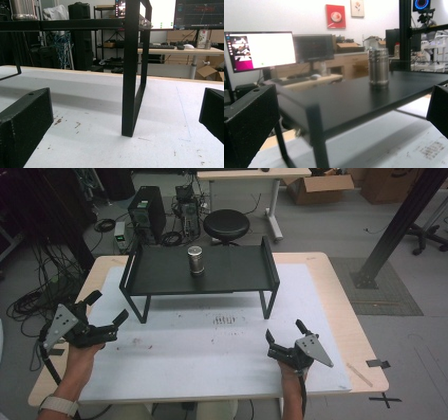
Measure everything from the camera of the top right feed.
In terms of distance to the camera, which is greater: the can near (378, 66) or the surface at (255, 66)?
The surface at (255, 66).
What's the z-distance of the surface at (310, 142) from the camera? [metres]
Approx. 0.151 metres.
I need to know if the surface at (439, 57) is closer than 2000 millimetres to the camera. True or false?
False.
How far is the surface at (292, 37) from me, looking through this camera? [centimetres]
Approx. 164.4 centimetres.
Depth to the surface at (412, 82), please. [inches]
Approx. 13.6 inches.
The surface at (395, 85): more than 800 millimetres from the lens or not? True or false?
False.
